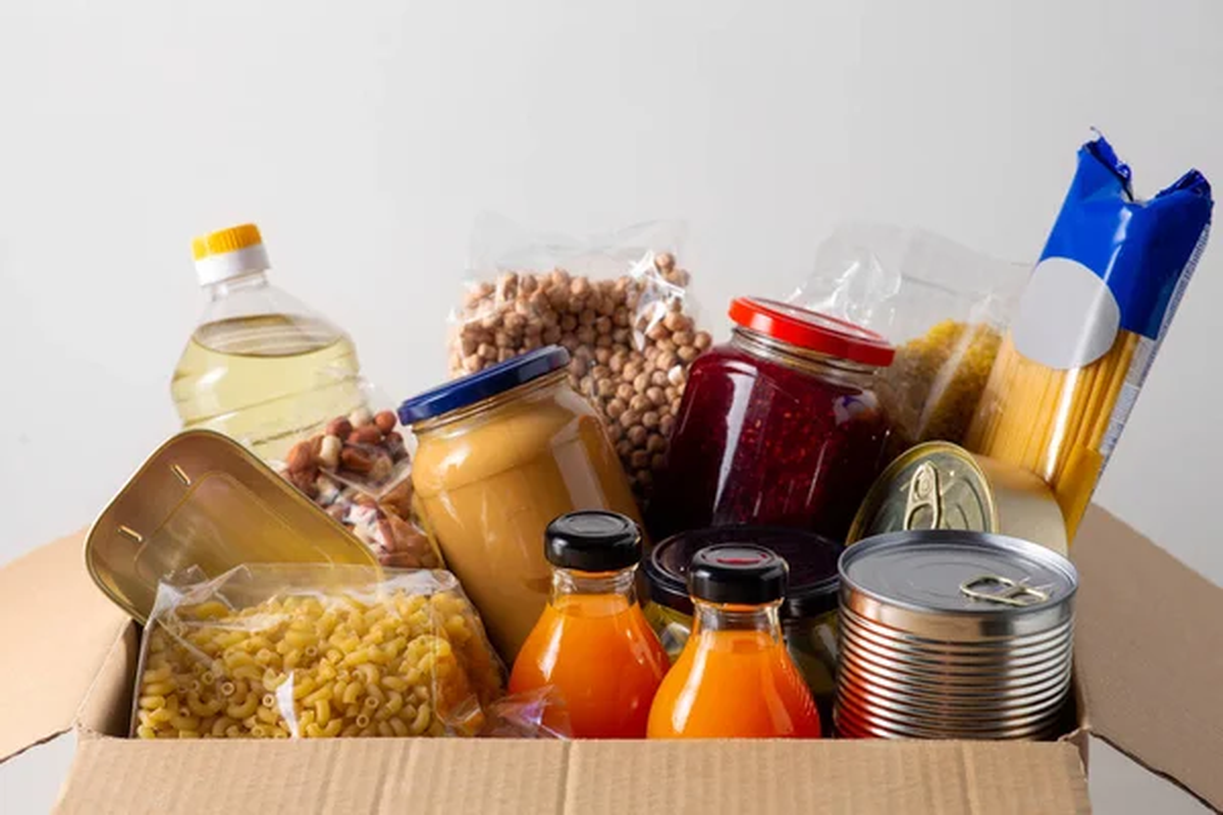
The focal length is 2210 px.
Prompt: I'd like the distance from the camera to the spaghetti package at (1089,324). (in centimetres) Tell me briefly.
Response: Roughly 93.5 centimeters.

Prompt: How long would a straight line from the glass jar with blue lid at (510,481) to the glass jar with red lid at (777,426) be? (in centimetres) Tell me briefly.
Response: Approximately 12.4 centimeters.

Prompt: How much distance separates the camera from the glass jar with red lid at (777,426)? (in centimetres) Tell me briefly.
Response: That's 97.6 centimeters.

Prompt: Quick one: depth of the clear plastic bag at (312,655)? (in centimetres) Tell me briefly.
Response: 86.6 centimeters or so.

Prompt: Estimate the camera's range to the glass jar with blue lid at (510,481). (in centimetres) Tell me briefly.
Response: Looks like 93.7 centimeters.

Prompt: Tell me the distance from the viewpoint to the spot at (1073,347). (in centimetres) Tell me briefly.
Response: Looks like 94.2 centimeters.

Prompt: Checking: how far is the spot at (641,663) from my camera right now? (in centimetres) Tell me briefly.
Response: 85.8 centimeters, roughly.

